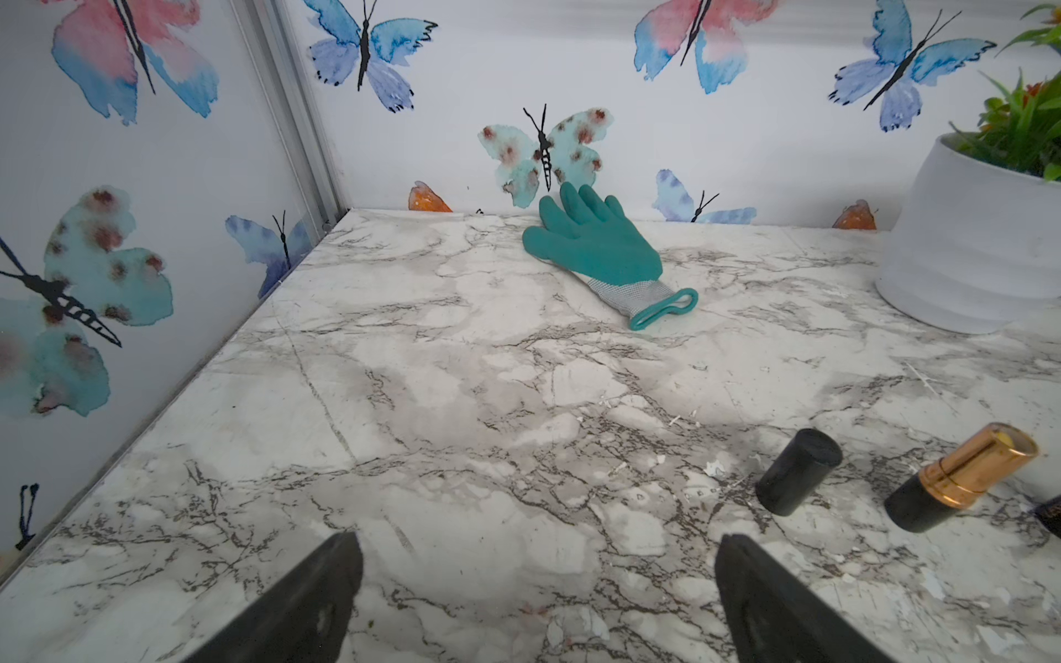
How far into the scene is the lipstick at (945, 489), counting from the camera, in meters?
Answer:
It's about 0.173 m away.
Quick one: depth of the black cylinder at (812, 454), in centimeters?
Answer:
I'd estimate 17.0 cm.
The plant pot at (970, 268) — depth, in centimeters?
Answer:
Roughly 26.1 cm from the viewpoint.
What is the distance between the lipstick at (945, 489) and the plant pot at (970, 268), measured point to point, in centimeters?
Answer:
18.3 cm
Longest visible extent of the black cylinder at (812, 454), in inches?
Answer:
I'd say 1.9 in.
